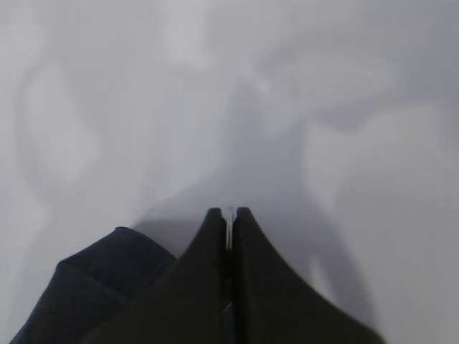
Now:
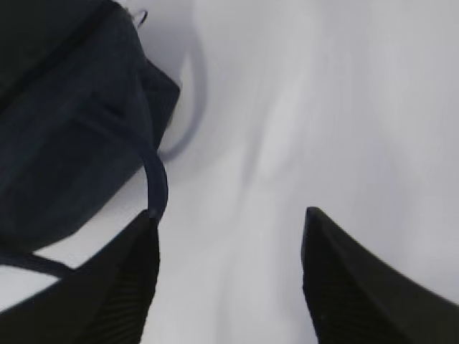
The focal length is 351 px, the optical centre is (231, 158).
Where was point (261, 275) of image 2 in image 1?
out of view
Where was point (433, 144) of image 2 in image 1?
out of view
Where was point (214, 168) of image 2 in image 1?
out of view
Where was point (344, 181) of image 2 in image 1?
out of view
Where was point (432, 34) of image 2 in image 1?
out of view
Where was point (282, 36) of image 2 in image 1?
out of view
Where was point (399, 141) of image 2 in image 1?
out of view
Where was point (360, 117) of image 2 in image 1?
out of view
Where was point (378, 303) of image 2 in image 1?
on the gripper
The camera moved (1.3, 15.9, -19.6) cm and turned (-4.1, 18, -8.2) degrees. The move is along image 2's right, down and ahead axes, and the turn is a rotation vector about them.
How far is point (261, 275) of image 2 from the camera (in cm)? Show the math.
In image 1: out of view, so can't triangulate
Estimated depth ≈ 40.5 cm
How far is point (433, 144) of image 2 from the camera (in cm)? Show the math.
In image 1: out of view, so can't triangulate
Estimated depth ≈ 40.4 cm
